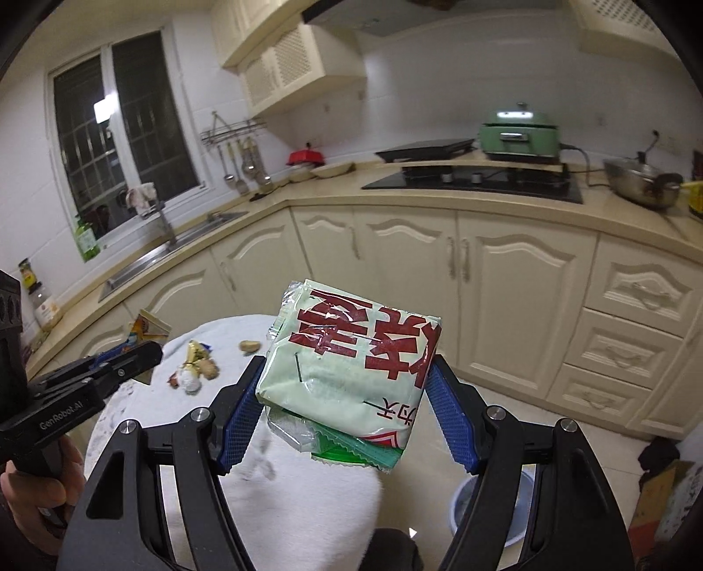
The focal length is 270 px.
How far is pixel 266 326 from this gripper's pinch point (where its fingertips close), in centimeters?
40.1

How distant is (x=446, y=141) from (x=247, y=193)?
4.120 feet

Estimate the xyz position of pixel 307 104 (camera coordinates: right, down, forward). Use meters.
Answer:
(-0.241, -1.192, 1.455)

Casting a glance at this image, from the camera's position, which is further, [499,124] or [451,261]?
[451,261]

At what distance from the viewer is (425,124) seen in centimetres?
108.8

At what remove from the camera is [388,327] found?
107mm

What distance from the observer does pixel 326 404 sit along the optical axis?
3.50 inches

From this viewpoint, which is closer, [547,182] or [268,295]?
[547,182]

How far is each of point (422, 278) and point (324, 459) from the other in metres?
0.862

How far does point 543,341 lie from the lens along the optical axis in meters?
0.666

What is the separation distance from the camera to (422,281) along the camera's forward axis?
915 millimetres

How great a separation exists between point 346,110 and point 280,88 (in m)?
0.403

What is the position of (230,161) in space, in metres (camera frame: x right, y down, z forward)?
(-0.723, -0.795, 1.466)

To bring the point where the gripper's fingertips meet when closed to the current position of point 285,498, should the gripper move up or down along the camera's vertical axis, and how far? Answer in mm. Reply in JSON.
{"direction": "down", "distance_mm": 185}

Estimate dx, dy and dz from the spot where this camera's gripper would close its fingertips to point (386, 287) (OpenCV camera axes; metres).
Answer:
(0.164, -0.037, 0.931)

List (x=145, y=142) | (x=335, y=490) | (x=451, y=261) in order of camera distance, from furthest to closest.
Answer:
(x=145, y=142), (x=451, y=261), (x=335, y=490)

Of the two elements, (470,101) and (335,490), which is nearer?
(335,490)

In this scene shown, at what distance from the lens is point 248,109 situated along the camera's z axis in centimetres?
142.0

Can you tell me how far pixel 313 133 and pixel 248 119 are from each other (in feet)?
1.473

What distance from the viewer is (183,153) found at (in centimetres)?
131.1

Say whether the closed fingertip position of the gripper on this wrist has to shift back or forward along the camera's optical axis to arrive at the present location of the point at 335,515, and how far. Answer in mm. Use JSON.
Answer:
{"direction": "forward", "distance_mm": 64}

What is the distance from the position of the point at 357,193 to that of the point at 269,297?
634mm

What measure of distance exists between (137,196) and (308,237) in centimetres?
89.0

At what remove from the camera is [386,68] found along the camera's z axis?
1009mm

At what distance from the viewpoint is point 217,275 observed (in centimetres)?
102.9

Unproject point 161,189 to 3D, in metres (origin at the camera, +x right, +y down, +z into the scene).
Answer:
(-1.108, -0.591, 1.281)

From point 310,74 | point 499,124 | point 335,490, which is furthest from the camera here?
point 310,74
